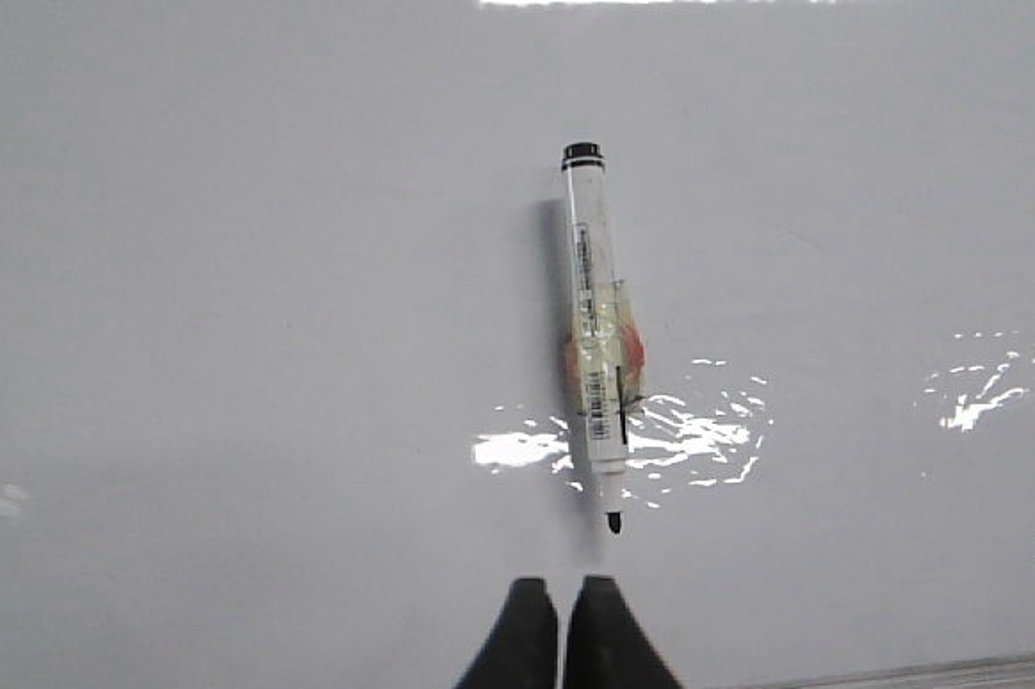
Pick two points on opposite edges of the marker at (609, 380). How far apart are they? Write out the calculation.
Actual size ≈ 13.9 cm
Edge pixels: (595, 145), (618, 531)
Size in pixels = √((618 - 595)² + (531 - 145)²) = 387 px
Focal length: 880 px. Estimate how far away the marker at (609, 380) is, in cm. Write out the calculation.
Depth = focal length · actual size / size in pixels = 880 · 13.9 / 387 = 31.6 cm
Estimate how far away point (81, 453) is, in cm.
29.7
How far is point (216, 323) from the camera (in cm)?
30.7
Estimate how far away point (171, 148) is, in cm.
31.0
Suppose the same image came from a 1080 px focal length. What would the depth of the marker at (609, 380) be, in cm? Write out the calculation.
Depth = focal length · actual size / size in pixels = 1080 · 13.9 / 387 = 38.8 cm
